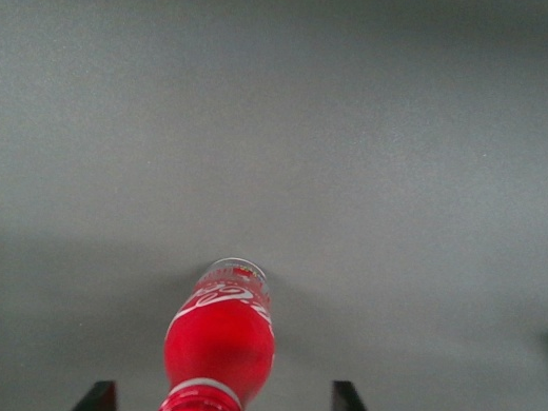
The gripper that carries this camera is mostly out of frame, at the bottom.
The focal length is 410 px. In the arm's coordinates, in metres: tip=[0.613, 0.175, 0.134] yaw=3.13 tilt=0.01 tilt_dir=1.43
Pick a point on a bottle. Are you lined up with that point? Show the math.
Bottle: pixel (217, 390)
Spot straight below the gripper: (219, 391)
Gap right in the picture ~ 0.002 m
Gap up in the picture ~ 0.012 m
Picture right, in the arm's axes = (cos(yaw), sin(yaw)) = (cos(3.13), sin(3.13)) = (-1.000, 0.012)
Picture up, in the arm's axes = (-sin(yaw), cos(yaw)) = (-0.012, -1.000)
Move = gap right * picture right + gap up * picture up = 0.002 * (-1.000, 0.012) + 0.012 * (-0.012, -1.000) = (-0.002, -0.012) m
Target = tip + move = (0.613, 0.175) + (-0.002, -0.012) = (0.611, 0.163) m
Distance to move = sqrt((-0.002)**2 + (-0.012)**2) = 0.012 m
Lined up (within 0.02 m)? 0.012 < 0.02, so yes
